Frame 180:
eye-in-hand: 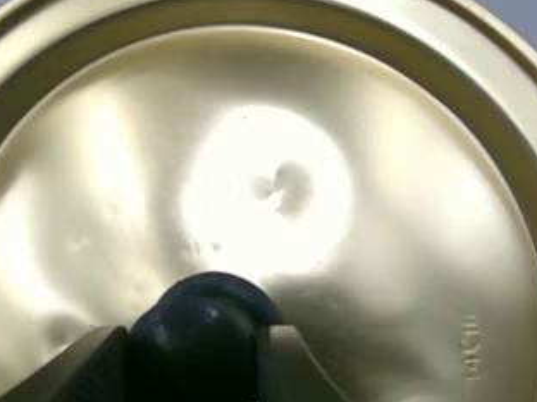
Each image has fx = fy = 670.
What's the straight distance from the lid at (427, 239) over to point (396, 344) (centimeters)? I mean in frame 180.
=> Best guess: 2.4 cm.
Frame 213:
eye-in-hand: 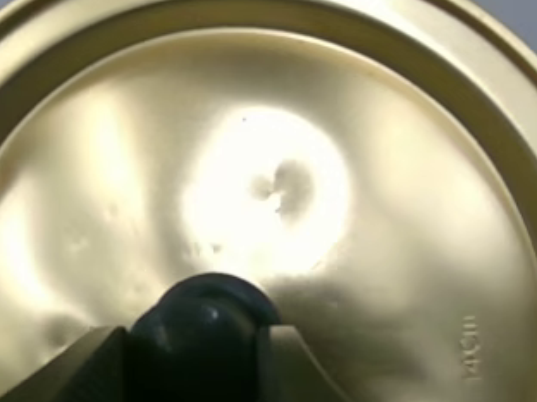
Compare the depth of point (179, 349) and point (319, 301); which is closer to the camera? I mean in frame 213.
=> That's point (179, 349).
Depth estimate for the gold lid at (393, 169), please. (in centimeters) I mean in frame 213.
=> It's about 15.3 cm away.
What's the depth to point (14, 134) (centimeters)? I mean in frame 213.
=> I'd estimate 16.3 cm.
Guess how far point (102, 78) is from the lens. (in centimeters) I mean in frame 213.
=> 16.1 cm.
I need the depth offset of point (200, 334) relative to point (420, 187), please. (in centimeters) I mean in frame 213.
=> -2.9 cm, approximately.
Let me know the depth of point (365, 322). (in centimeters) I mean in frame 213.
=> Roughly 15.0 cm from the viewpoint.
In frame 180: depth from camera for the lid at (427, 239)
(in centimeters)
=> 15.1 cm or so.
